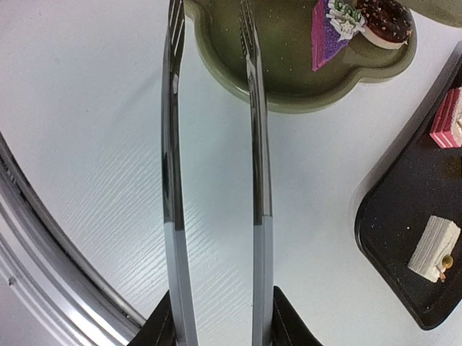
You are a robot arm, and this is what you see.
Query: Would shifting the gripper slightly rightward, as seen by the camera, bring it nearer to the purple cake?
(A) no
(B) yes
Result: B
Query: Was the camera aimed too far right to have the purple cake centred?
(A) yes
(B) no
Result: B
